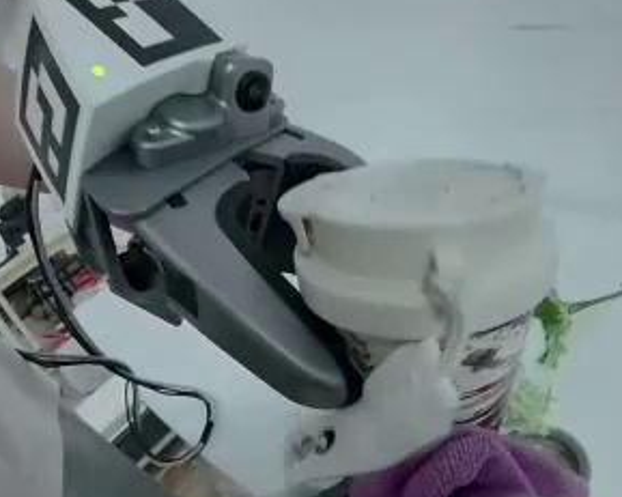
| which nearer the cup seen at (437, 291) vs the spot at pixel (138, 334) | The cup seen at (437, 291). |
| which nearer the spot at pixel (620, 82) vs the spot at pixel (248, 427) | The spot at pixel (248, 427). |
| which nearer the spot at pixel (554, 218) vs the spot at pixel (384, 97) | The spot at pixel (554, 218). |
